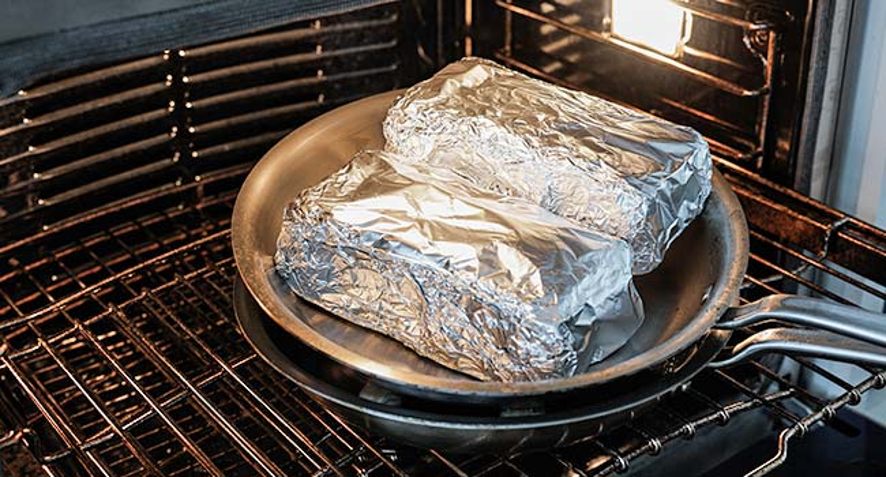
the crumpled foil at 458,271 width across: 10.2 cm
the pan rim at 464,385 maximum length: 28.7 cm
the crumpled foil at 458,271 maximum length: 21.7 cm
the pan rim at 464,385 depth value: 91.0 cm
